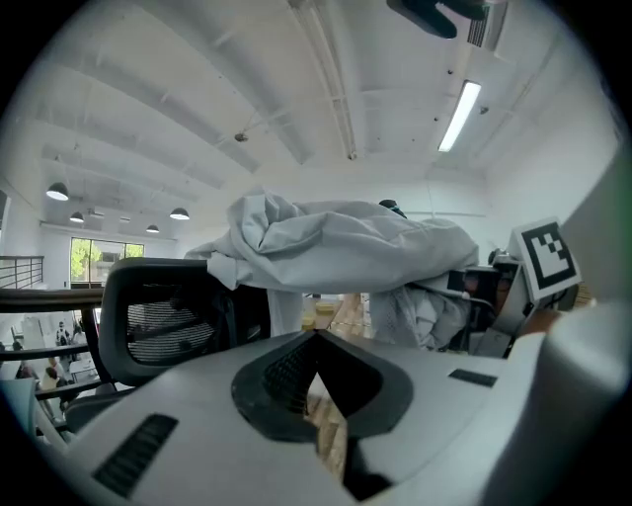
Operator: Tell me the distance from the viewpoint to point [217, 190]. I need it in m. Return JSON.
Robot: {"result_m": 4.34}
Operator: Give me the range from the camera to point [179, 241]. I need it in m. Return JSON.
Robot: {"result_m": 5.38}
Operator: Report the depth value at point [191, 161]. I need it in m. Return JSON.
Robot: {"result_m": 2.85}
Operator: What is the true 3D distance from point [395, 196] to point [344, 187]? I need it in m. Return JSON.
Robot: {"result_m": 1.06}
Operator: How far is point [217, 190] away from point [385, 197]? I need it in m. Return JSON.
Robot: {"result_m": 5.12}
